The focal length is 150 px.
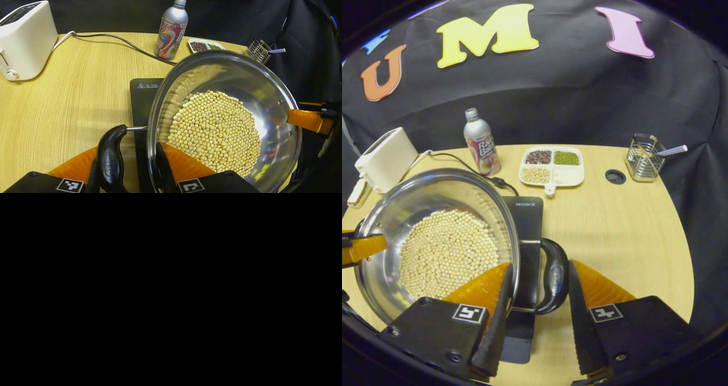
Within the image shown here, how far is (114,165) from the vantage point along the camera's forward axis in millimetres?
98

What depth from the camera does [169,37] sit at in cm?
30.9

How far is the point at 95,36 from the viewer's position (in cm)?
36.4

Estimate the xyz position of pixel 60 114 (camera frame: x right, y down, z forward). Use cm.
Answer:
(-20.2, 4.4, 21.4)

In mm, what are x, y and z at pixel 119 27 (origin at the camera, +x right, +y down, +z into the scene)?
(-184, -299, 474)

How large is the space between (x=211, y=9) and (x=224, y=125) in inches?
22.27

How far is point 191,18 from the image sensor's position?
21.02 inches

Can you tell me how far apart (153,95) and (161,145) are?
12.6 centimetres

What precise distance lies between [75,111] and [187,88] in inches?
8.12

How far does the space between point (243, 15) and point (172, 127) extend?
715 millimetres

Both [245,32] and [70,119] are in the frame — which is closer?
[70,119]

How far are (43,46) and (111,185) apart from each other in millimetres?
369

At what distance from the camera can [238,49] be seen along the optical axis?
0.525m

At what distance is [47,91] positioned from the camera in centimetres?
22.5

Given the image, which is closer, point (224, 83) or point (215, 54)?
point (215, 54)

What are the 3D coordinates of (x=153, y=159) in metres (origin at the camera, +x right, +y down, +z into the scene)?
(-0.011, 0.057, 0.107)

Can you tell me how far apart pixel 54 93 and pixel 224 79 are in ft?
1.072

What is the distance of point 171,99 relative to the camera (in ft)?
0.570

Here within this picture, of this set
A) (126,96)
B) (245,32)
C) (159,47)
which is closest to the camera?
(126,96)

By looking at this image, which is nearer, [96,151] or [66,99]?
[96,151]

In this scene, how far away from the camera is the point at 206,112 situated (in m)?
0.211

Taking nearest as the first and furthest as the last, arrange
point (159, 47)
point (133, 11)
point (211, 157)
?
1. point (211, 157)
2. point (159, 47)
3. point (133, 11)

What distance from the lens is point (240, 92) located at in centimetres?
23.8
